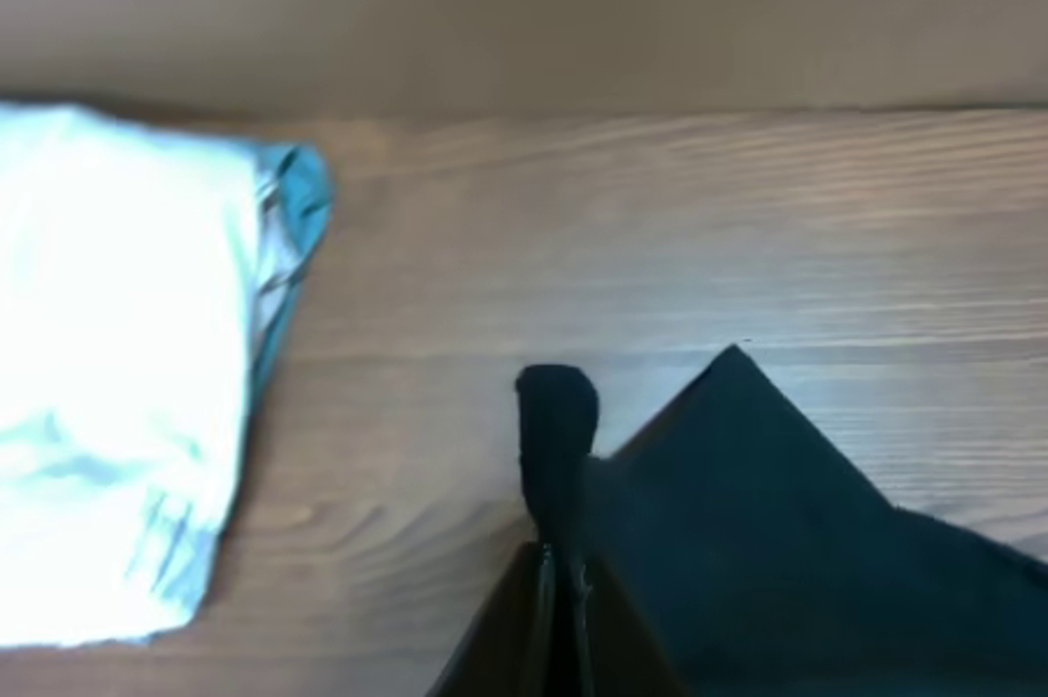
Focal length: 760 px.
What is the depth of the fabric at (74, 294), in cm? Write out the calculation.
Real size: about 28.6 cm
Edges: (74, 108), (74, 642)
Size in pixels = 642 - 108 = 534 px
Depth = focal length * real size / size in pixels = 760 * 28.6 / 534 = 40.7 cm
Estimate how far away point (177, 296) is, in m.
0.398
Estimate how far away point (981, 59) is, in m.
0.455
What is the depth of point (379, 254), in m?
0.486
